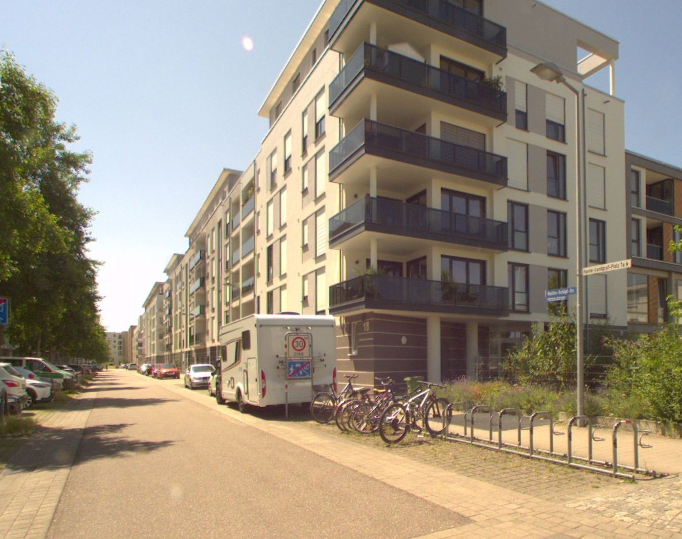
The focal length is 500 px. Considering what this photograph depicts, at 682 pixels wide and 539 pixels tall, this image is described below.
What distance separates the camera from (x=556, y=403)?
35.6ft

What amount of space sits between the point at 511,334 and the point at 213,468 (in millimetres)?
23958

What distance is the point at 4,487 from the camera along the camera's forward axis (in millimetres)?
6844

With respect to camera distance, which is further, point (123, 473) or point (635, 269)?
point (635, 269)

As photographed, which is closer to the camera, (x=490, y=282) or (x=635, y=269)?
(x=490, y=282)

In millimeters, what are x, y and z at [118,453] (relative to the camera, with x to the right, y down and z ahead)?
(-3765, 3123, 8686)

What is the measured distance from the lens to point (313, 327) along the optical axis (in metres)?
14.1

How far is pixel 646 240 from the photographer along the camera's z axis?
27.9m

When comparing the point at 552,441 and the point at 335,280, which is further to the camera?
the point at 335,280

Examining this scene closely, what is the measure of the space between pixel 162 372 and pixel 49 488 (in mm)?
43753

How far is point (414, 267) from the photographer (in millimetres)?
26072

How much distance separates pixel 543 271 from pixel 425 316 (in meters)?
6.38

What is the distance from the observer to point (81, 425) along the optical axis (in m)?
13.2

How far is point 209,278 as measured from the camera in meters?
52.4

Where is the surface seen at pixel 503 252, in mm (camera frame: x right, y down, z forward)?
(7367, -761, 22173)

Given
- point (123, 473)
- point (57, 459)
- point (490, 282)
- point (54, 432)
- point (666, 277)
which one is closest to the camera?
point (123, 473)

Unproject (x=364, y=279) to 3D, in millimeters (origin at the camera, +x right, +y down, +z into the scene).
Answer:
(1136, 468, 21983)

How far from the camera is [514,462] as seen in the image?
245 inches

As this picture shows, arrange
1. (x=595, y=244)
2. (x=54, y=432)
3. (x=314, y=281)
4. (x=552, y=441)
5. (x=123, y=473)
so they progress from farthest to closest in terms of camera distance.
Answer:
1. (x=595, y=244)
2. (x=314, y=281)
3. (x=54, y=432)
4. (x=552, y=441)
5. (x=123, y=473)

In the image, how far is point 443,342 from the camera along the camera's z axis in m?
22.8

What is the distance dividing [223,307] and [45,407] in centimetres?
2616

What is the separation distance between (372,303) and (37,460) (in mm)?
11751

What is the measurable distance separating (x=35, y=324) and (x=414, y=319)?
16918 millimetres
